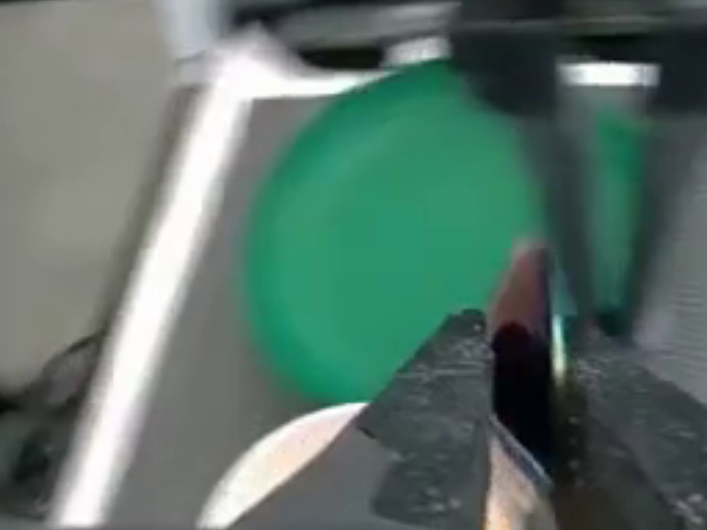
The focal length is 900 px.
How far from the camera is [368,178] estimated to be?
62.1cm

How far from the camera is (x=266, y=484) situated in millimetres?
459

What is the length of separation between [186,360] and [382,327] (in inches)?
5.51

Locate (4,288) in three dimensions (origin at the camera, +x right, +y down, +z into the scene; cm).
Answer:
(-77.6, 4.8, 207.7)

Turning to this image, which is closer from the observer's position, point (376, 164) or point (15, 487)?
point (15, 487)

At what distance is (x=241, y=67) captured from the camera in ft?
2.461

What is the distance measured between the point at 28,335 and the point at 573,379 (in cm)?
202.4

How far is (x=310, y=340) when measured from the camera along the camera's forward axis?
0.557 metres

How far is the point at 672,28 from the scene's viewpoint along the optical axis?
0.648ft

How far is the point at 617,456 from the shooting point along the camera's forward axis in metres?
0.075

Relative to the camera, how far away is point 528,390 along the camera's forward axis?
0.319ft

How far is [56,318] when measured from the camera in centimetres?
197.9

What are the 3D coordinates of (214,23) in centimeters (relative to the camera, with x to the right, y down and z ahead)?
(-11.7, -20.7, 76.0)

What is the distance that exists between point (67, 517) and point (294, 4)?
1.491 feet

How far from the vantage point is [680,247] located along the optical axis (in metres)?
0.527

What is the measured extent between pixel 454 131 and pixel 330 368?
7.62 inches

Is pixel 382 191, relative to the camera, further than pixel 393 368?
Yes

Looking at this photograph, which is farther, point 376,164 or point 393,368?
point 376,164

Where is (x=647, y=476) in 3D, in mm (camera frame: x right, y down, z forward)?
(22, 16, 67)

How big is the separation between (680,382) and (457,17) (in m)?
0.339
